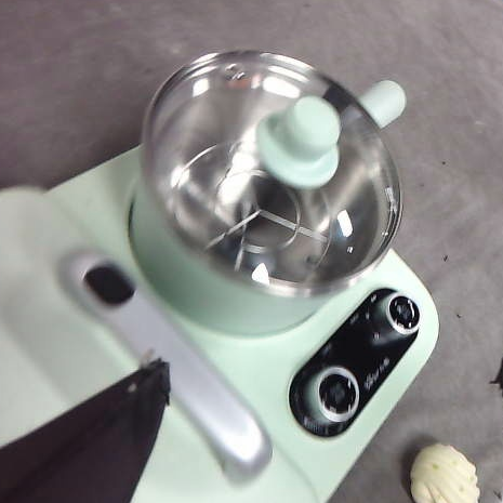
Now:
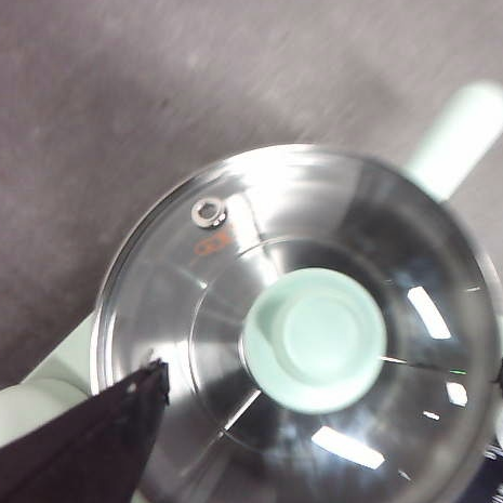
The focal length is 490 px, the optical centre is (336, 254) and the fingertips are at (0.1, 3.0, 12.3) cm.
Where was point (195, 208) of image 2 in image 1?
[225, 67]
